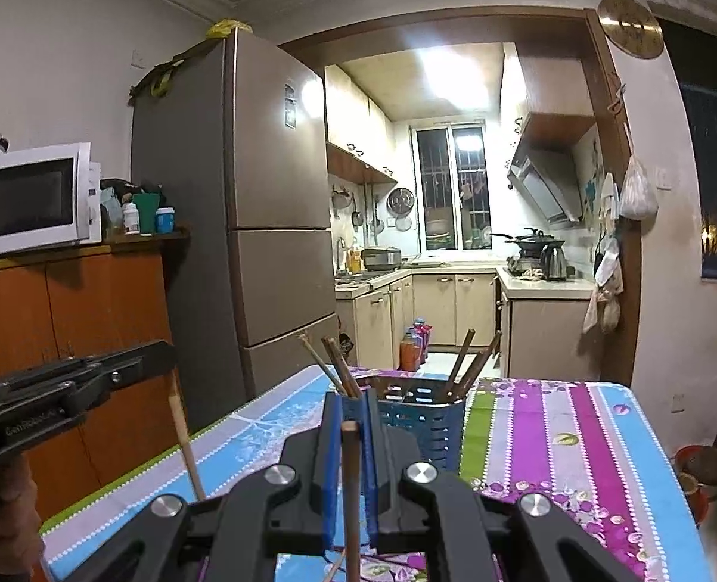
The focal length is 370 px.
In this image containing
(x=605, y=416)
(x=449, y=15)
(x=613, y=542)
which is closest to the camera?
(x=613, y=542)

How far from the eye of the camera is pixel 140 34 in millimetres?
1127

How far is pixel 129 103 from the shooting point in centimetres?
117.6

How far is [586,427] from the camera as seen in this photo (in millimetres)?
500

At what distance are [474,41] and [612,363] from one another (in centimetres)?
173.3

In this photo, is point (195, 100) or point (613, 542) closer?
point (613, 542)

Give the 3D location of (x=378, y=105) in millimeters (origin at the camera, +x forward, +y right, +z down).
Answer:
(3097, 188, -1737)

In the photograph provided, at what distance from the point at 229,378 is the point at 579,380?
5.378ft

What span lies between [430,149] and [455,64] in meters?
1.36

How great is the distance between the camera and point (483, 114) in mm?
3286

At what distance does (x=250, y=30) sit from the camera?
3.354 feet

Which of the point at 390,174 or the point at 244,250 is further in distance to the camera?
the point at 390,174

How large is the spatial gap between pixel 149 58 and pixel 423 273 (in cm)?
265.8

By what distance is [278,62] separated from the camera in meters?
1.13

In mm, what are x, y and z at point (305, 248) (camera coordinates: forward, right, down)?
(1330, -194, -158)

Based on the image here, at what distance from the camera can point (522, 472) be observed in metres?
0.42

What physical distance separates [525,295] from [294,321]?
1.10m

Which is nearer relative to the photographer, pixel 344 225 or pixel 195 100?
pixel 195 100

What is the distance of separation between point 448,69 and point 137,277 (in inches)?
99.50

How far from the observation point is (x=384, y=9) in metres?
1.39

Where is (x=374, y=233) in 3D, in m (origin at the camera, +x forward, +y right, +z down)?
(3.763, 0.167, -0.600)

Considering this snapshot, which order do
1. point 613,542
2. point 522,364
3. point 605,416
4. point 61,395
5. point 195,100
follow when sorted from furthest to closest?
point 522,364 > point 195,100 > point 605,416 > point 613,542 > point 61,395

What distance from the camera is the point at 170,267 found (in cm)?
116.3
